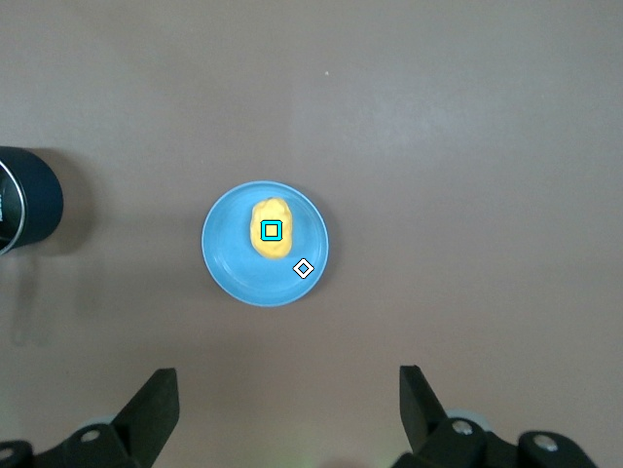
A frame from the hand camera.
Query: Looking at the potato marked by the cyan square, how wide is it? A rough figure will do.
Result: 6 centimetres
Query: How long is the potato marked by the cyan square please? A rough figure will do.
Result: 9 centimetres
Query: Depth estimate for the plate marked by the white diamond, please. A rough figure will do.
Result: 60 centimetres
